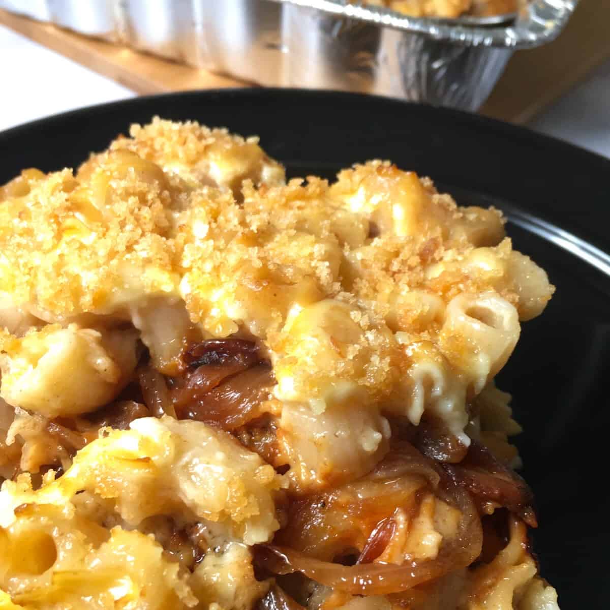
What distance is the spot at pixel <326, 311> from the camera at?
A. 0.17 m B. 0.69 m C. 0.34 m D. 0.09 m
A
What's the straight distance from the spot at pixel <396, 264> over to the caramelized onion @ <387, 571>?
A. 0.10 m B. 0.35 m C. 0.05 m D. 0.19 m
C
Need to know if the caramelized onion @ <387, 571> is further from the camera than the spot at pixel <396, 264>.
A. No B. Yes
A
